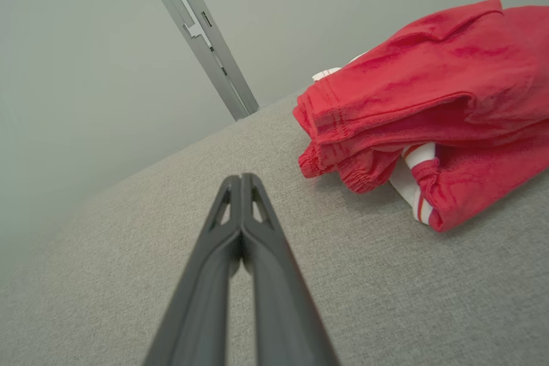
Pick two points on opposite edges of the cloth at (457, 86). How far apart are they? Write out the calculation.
Physical size ≈ 13.4 cm
Endpoints: (417, 21), (518, 185)
Size in pixels = √((518 − 417)² + (185 − 21)²) = 193 px
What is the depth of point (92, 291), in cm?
32.8
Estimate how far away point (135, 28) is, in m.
0.699
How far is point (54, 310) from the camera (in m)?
0.340
